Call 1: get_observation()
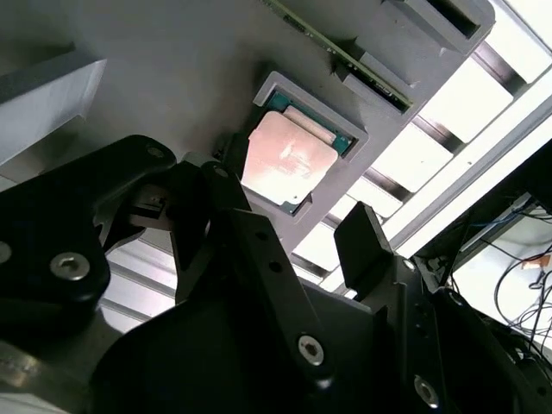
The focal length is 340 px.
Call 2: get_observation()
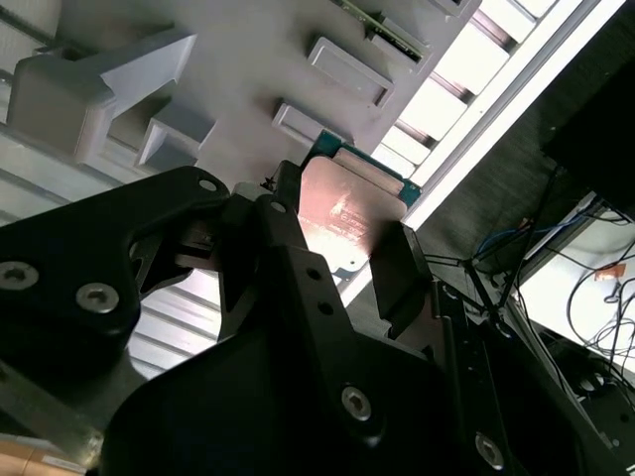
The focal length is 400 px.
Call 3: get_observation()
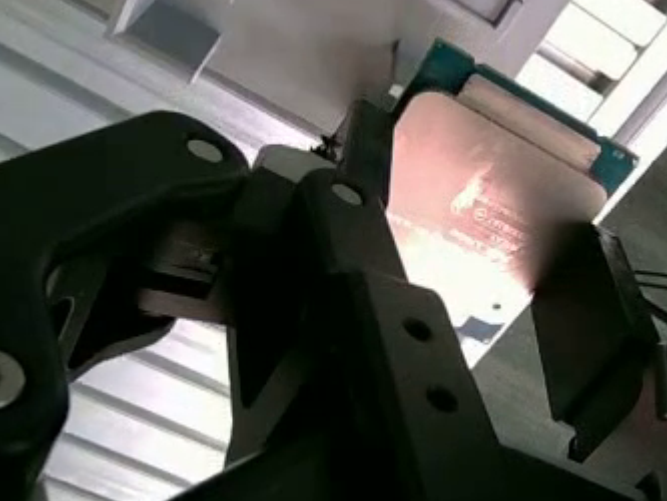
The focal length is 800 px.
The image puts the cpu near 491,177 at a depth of 14.2 centimeters.
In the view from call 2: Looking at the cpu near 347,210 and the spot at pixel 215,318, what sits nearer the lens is the cpu near 347,210.
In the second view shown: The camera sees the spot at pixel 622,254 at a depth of 121.4 centimeters.
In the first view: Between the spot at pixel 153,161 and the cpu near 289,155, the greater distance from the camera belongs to the cpu near 289,155.
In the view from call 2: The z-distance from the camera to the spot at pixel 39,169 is 30.5 centimeters.
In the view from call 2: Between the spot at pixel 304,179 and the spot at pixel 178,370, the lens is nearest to the spot at pixel 178,370.
